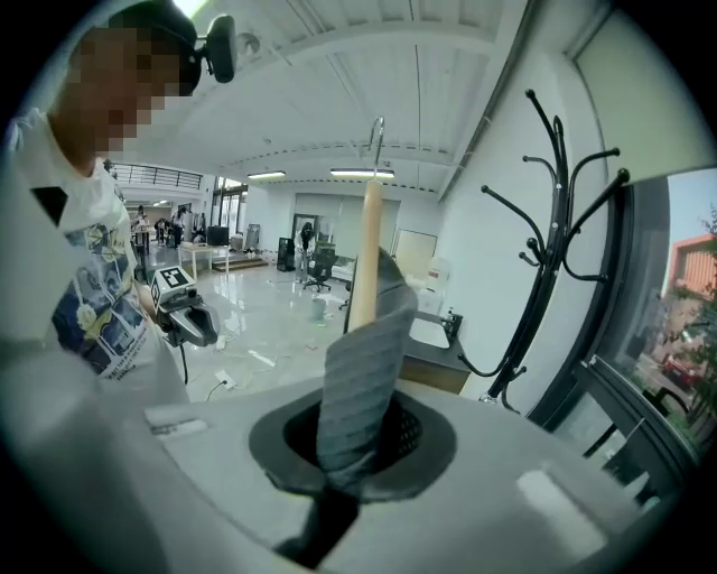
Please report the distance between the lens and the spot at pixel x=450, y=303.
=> 169 cm
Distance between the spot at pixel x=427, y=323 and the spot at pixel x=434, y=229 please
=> 336 cm
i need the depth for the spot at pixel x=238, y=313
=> 221 cm
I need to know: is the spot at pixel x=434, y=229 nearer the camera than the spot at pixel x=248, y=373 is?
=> No
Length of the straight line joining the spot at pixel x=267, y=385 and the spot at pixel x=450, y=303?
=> 197 cm
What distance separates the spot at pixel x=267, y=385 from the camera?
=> 126 cm
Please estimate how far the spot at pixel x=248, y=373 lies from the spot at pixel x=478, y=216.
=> 266 cm
